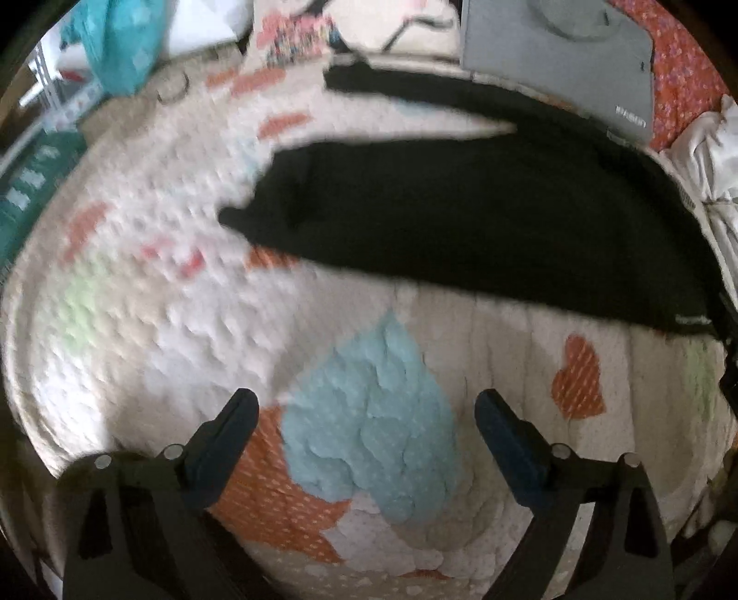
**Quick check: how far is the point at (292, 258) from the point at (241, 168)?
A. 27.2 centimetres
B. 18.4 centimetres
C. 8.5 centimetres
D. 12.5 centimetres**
D.

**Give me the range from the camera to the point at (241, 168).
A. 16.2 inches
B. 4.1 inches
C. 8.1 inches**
C.

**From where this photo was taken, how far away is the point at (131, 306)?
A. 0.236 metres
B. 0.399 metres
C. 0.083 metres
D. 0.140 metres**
D.

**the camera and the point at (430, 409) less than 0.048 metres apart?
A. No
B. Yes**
A.

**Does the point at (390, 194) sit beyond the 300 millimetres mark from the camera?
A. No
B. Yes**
A.

